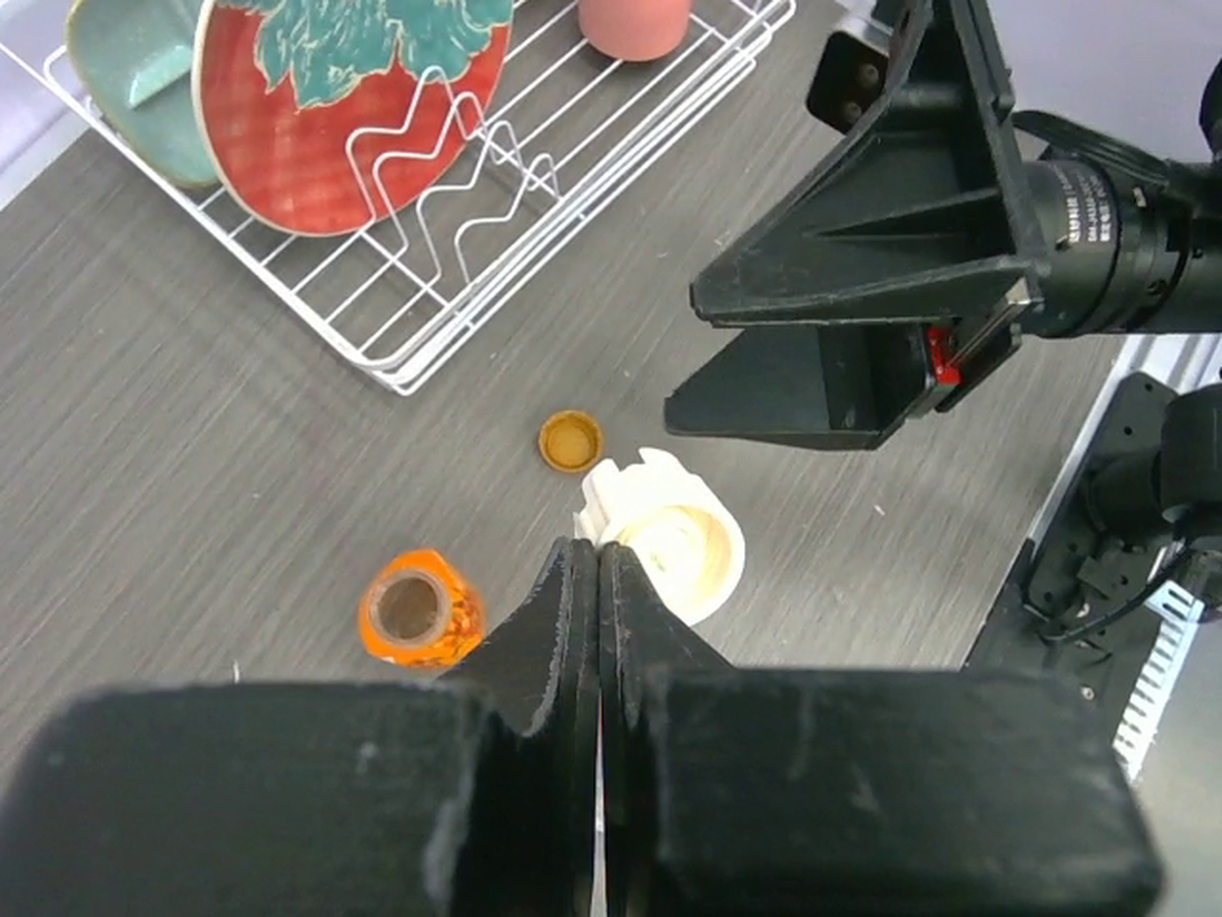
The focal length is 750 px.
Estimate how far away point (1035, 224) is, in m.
0.180
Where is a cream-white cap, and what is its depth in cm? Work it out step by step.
Position in the image: (655, 507)
Edges: (593, 470), (736, 584)
Size in pixels = √((736 − 593)² + (584 − 470)²) = 183 px
Real size ≈ 3.9 cm
Depth = focal length × real size ÷ size in pixels = 750 × 3.9 ÷ 183 = 16.0 cm
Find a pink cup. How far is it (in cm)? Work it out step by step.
Position in the image: (631, 29)
Edges: (583, 30), (686, 30)
Size in pixels = 686 − 583 = 103 px
Real size ≈ 7.5 cm
Depth = focal length × real size ÷ size in pixels = 750 × 7.5 ÷ 103 = 54.6 cm
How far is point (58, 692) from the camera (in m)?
0.432
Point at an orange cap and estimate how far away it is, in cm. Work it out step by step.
Position in the image: (569, 438)
Edges: (539, 442), (602, 442)
Size in pixels = 602 − 539 = 63 px
Real size ≈ 4.1 cm
Depth = focal length × real size ÷ size in pixels = 750 × 4.1 ÷ 63 = 48.8 cm
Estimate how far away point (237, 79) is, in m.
0.369
